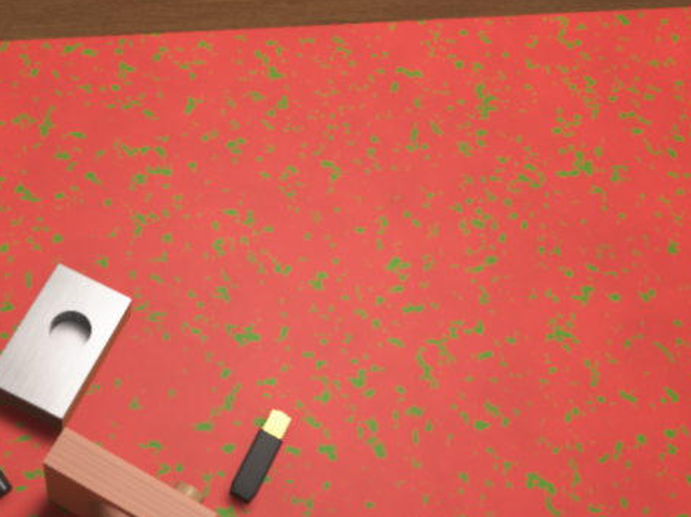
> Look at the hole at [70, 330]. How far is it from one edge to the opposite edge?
2.5cm
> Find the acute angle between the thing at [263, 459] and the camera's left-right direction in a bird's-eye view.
66°
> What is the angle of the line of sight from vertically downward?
28°
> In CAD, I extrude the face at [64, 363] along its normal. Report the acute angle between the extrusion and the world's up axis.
0°
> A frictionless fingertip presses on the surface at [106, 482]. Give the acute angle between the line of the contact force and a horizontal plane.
90°
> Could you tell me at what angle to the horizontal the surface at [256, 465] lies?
0°
